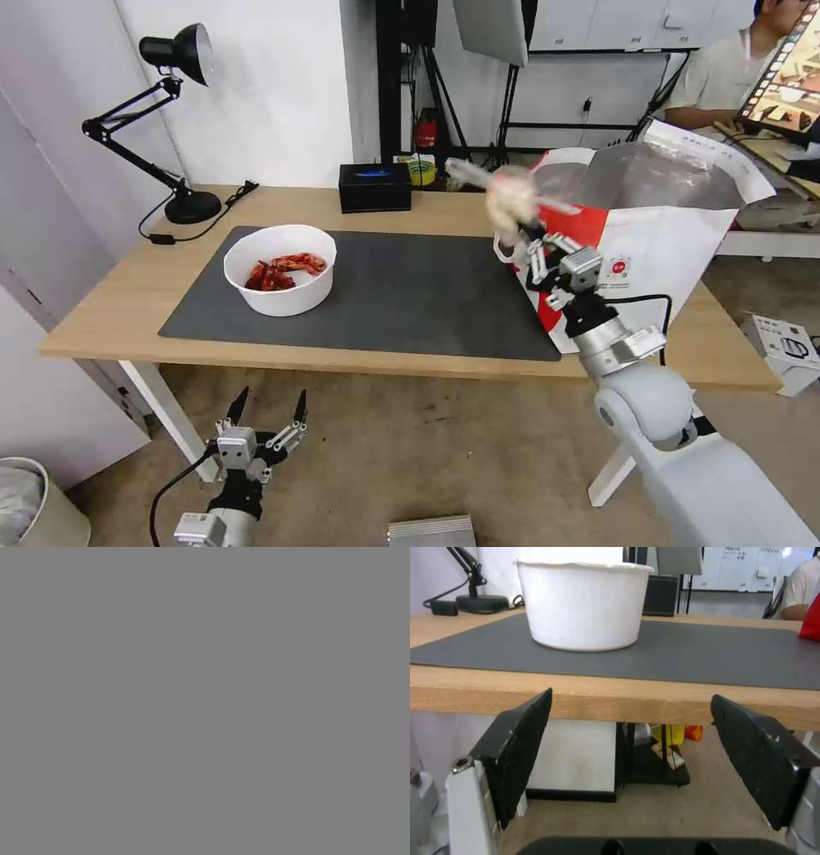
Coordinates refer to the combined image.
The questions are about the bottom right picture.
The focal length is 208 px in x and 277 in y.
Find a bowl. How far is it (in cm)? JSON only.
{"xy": [582, 604], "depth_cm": 28.6}
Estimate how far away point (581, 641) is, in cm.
31.0
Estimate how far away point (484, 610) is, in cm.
61.7
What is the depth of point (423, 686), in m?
0.220
